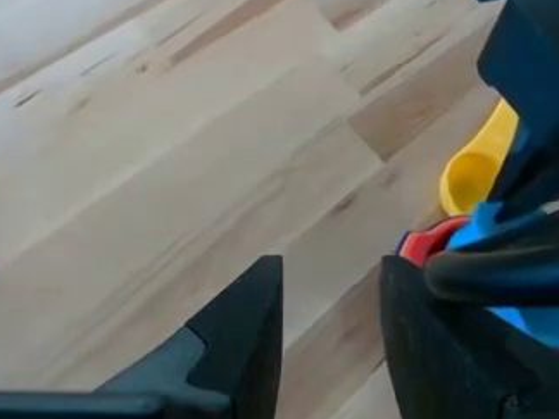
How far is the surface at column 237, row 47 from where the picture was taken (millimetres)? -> 372 mm
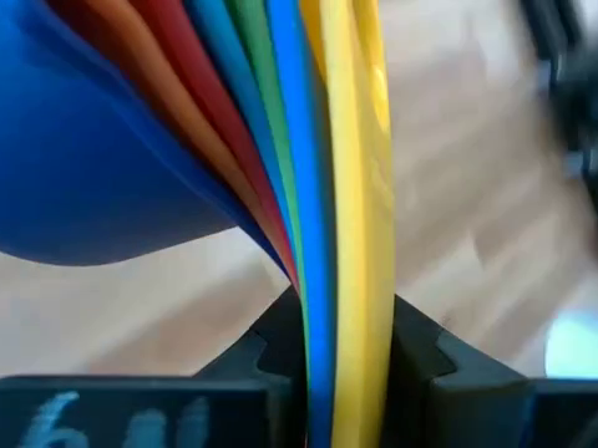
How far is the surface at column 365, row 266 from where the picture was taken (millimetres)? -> 63 mm
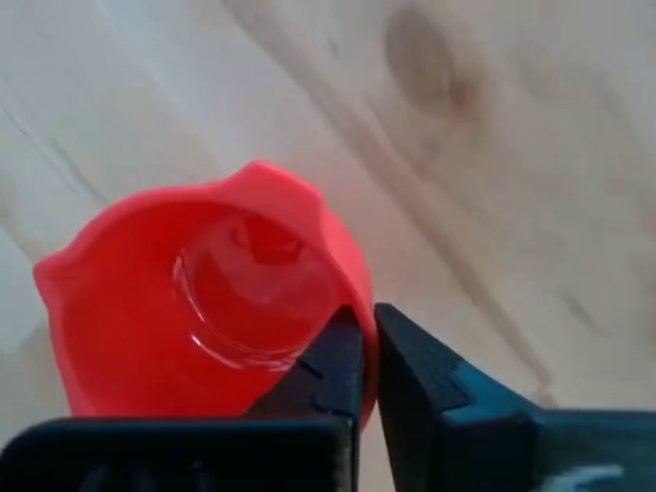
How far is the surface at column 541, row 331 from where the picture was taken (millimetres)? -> 135 mm
